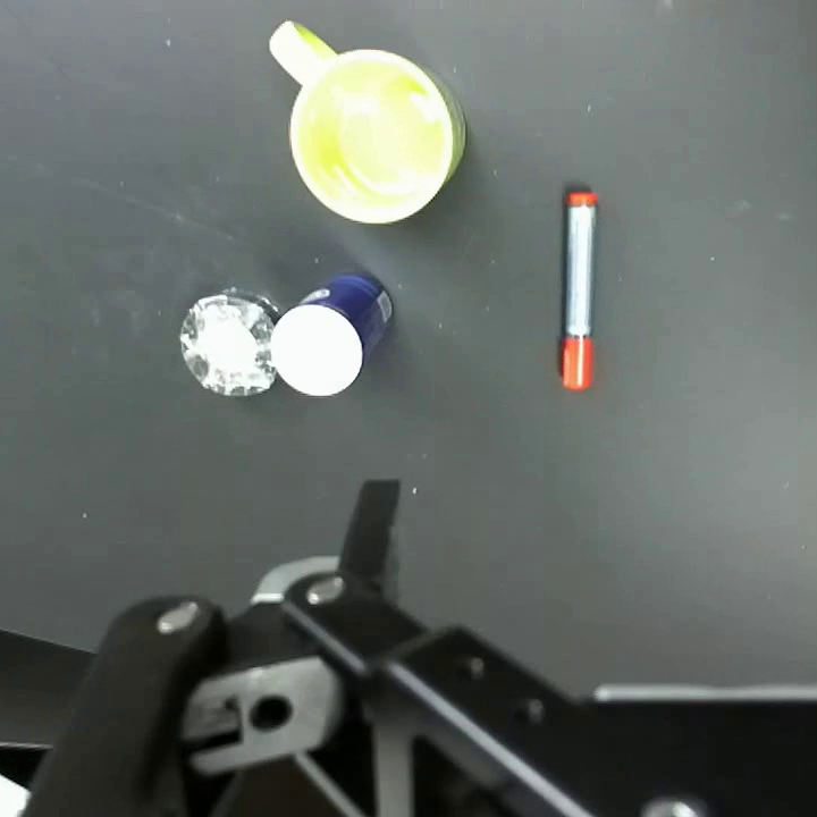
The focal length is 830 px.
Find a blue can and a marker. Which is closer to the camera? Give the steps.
Blue can: at (331, 327), depth ≈ 46.7 cm
Marker: at (579, 200), depth ≈ 52.3 cm
Comparison: 46.7 < 52.3
Closer: blue can
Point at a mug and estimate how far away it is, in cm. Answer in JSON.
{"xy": [377, 123], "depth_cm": 51.8}
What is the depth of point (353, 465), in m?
0.615
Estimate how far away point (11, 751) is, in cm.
108.8
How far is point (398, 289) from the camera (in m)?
0.564
